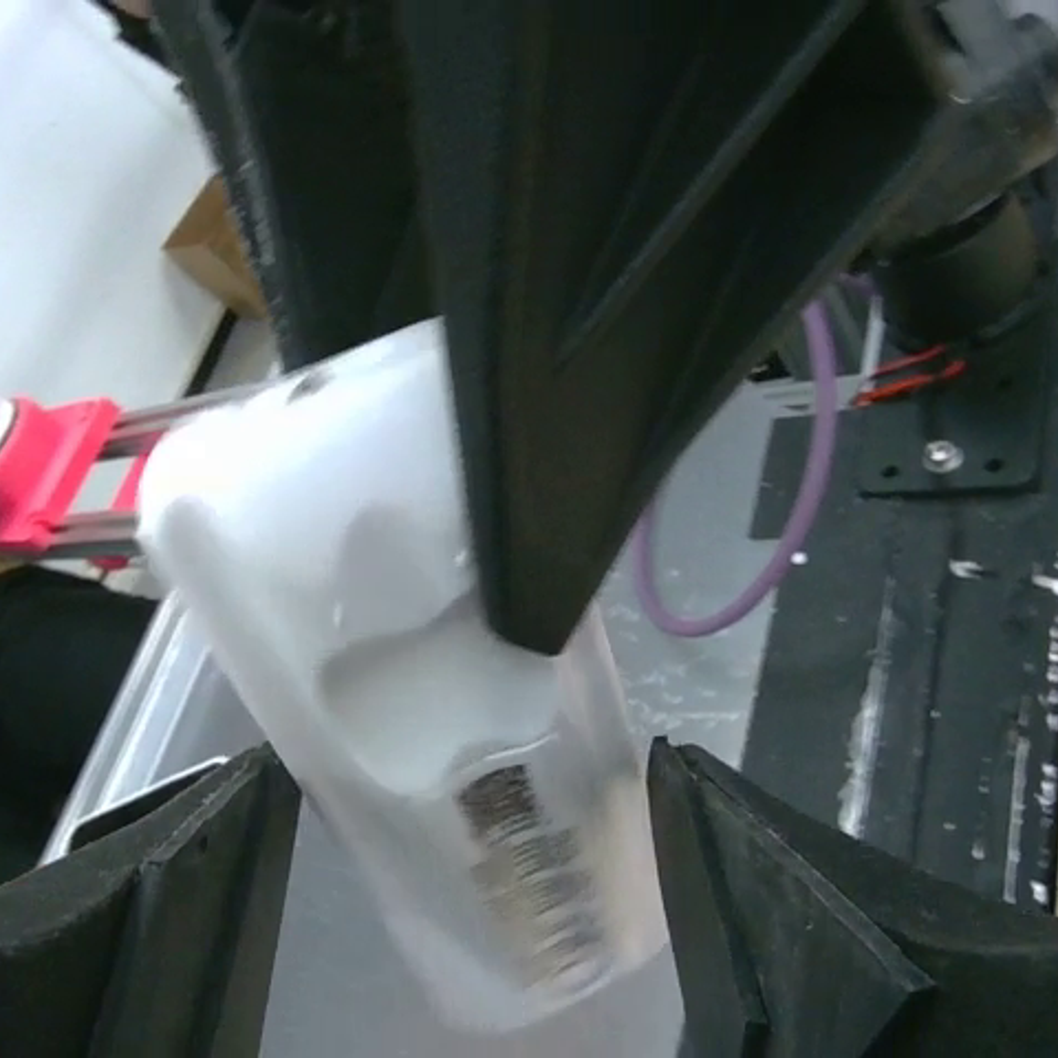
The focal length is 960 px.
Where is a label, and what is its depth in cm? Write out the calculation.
Pixel: (530, 871)
Edge pixels: (481, 896), (582, 863)
Size in pixels = √((582 - 481)² + (896 - 863)²) = 106 px
Actual size ≈ 1.5 cm
Depth = focal length × actual size / size in pixels = 960 × 1.5 / 106 = 13.6 cm
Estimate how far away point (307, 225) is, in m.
0.108
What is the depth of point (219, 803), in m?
0.119
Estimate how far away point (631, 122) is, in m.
0.096
